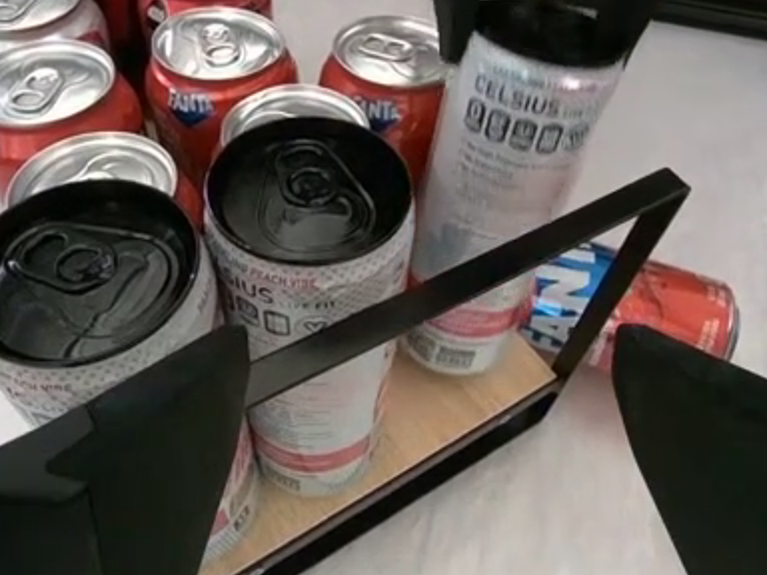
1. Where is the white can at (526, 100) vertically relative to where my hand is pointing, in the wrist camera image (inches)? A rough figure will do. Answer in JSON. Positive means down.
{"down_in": -1}
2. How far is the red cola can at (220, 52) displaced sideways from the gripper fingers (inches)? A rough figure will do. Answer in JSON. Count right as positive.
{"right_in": -3}
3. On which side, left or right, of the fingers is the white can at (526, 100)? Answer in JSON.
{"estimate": "right"}
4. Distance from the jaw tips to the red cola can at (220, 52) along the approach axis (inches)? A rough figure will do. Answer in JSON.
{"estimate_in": 7}
